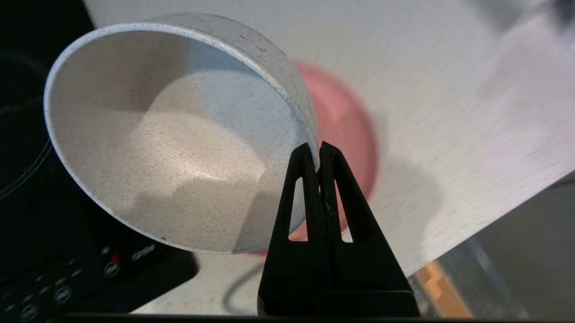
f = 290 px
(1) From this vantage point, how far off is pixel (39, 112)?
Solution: 12.6 inches.
